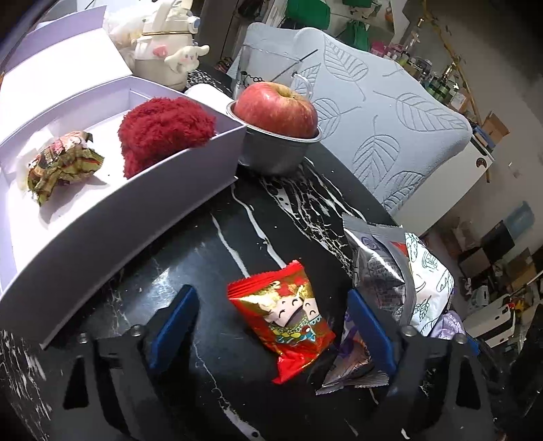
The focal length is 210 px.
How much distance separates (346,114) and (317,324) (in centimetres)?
41.0

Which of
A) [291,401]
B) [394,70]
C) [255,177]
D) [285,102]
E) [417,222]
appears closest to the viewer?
[291,401]

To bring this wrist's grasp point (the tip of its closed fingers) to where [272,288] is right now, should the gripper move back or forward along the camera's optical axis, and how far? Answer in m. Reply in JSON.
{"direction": "back", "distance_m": 0.028}

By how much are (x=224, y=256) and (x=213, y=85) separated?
1.274 ft

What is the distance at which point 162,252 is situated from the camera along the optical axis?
0.13 metres

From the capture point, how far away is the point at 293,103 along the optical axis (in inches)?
5.84

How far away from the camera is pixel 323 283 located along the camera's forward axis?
155mm

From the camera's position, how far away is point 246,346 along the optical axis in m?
0.11

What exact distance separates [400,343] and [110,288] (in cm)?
16.1

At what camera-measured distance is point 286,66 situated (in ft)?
0.67

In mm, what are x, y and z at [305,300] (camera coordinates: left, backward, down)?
(-18, -102, 36)

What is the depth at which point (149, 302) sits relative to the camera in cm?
10.8

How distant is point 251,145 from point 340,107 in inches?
12.38

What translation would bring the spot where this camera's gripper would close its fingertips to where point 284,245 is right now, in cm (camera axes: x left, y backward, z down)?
(-1.1, -3.5, -2.2)

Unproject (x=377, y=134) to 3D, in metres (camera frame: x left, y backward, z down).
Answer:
(-0.208, -0.335, -0.184)

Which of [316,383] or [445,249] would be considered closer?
[316,383]

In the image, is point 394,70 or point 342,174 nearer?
point 342,174

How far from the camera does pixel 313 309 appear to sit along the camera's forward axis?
0.10m

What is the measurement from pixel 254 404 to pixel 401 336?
0.09 metres

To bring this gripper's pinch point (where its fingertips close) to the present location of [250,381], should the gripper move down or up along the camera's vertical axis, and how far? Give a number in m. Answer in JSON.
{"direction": "down", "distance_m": 0.056}

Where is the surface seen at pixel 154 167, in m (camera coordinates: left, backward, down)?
(0.062, -0.095, -0.033)

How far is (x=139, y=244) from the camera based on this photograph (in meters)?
0.12

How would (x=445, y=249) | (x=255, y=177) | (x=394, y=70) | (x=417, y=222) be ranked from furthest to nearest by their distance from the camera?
(x=445, y=249) → (x=417, y=222) → (x=394, y=70) → (x=255, y=177)

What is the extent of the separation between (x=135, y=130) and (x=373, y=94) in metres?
0.43

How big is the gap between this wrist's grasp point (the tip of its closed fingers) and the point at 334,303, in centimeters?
5.7

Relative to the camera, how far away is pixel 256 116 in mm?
152

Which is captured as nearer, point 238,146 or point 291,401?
point 291,401
